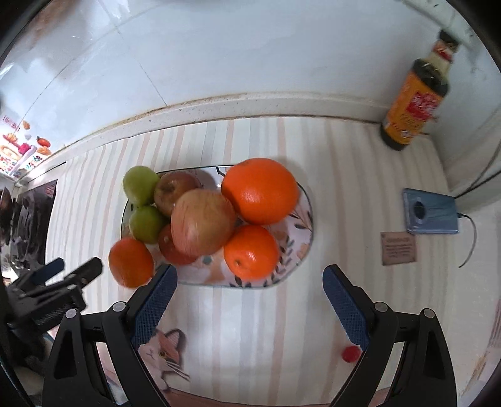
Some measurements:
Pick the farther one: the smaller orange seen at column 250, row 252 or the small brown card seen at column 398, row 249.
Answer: small brown card
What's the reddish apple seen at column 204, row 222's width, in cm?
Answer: 6.3
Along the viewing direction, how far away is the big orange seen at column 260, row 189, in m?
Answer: 0.186
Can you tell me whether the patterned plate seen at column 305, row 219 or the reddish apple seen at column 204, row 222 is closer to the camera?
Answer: reddish apple
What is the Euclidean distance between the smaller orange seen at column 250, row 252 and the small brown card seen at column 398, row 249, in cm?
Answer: 22.1
